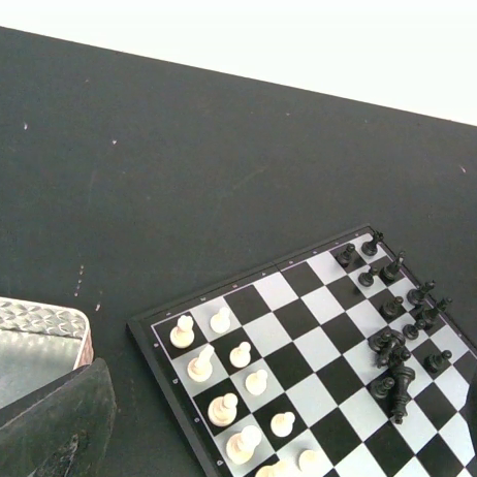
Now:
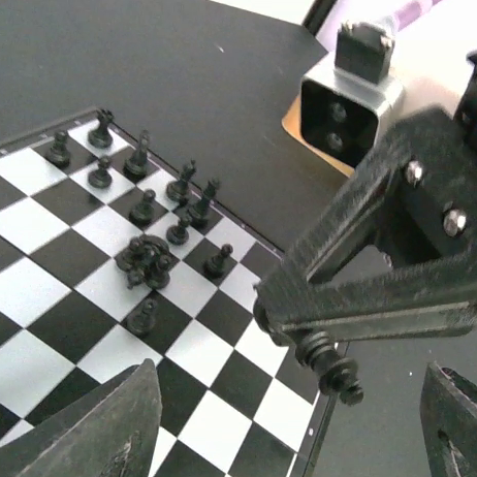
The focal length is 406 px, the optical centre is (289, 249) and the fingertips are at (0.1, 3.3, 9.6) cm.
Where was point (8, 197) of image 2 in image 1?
[314, 284]
